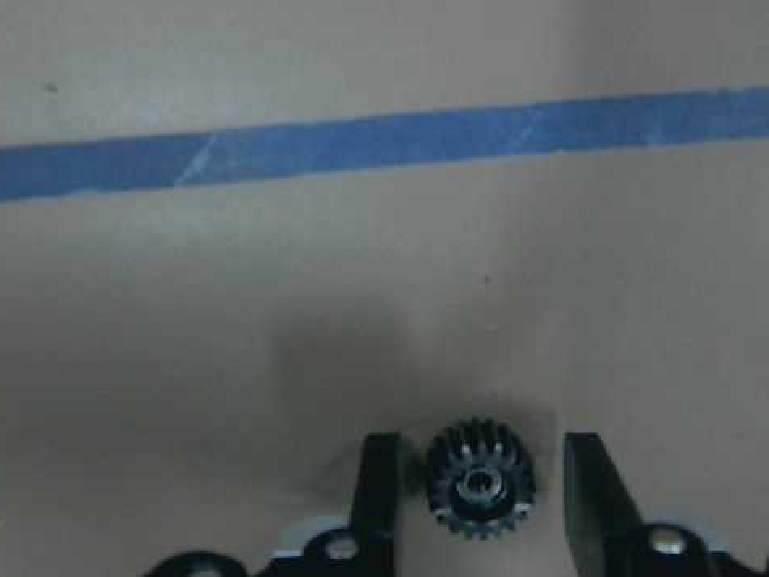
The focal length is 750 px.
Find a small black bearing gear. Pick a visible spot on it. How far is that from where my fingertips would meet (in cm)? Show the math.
Where the fingertips would meet: at (482, 477), depth ≈ 16.0 cm
Small black bearing gear: at (479, 464), depth ≈ 15.1 cm
Forward = object depth - fingertip depth = 15.1 - 16.0 = -0.9 cm
Right of the fingertips ≈ -0.1 cm
Down from the fingertips ≈ -0.6 cm
Total distance = √(forward² + right² + down²) = √((-0.9)² + (-0.1)² + (-0.6)²) = 1.1 cm
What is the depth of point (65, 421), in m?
0.153
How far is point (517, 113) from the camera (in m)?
0.144
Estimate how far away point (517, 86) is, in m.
0.143
